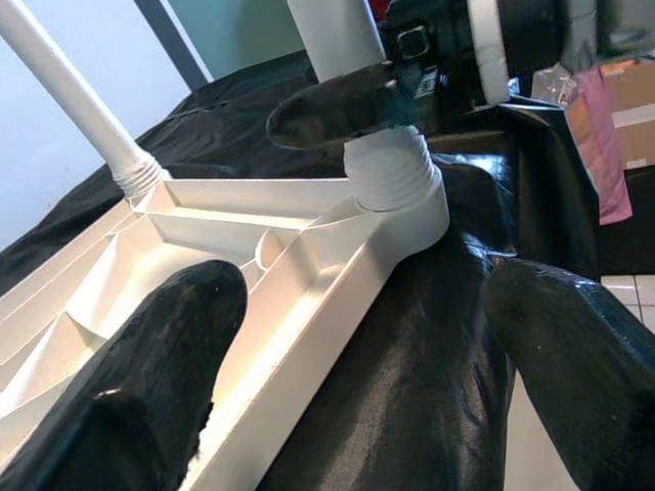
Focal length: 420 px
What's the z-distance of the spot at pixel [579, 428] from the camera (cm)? 7.0 centimetres
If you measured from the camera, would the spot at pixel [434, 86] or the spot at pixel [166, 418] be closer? The spot at pixel [166, 418]
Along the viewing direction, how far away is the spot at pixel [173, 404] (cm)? 6.7 centimetres
